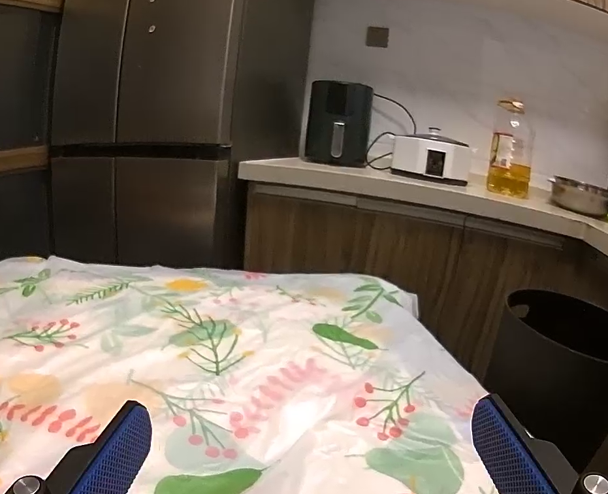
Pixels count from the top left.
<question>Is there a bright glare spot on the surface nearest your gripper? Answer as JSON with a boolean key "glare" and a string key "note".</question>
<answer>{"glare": true, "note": "Light reflects as a bright white patch near the middle of the surface."}</answer>
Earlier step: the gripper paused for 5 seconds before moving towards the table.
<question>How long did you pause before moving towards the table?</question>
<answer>5 seconds</answer>
<question>What's the range from the camera to the floral-covered table located at (187, 401)? Tell me briefly.</question>
<answer>32.7 cm, roughly.</answer>
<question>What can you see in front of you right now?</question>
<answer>I see a kitchen with a table under a floral cover between my gripper's fingers, and behind it a dark fridge, a counter with appliances and a bottle of yellow liquid, and a black bin.</answer>
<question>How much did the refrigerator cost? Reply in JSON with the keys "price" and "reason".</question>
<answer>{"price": null, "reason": "The photo can't show what the refrigerator cost."}</answer>
